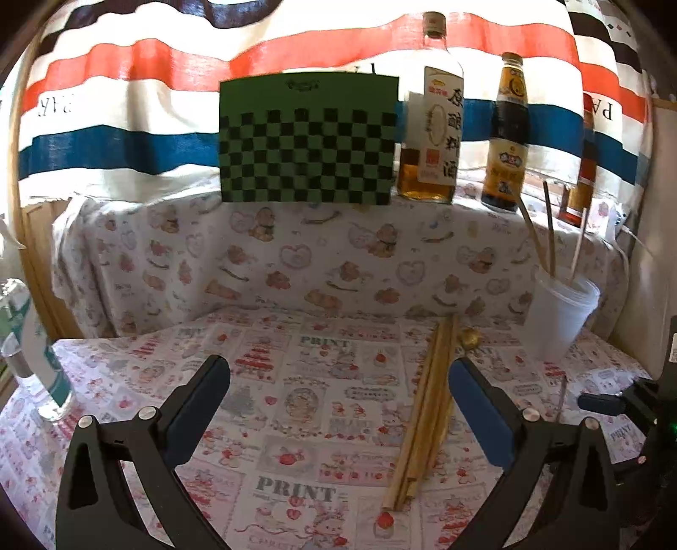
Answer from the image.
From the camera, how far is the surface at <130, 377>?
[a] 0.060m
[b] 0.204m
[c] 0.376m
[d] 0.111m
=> b
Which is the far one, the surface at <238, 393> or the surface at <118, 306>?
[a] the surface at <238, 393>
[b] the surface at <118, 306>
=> b
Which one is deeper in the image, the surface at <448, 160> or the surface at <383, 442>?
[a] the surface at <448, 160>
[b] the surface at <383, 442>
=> a
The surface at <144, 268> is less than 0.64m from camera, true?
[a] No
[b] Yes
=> b
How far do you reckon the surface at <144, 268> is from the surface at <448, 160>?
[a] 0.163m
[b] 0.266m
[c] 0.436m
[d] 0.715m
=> c
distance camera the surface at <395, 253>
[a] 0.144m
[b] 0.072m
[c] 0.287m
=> c
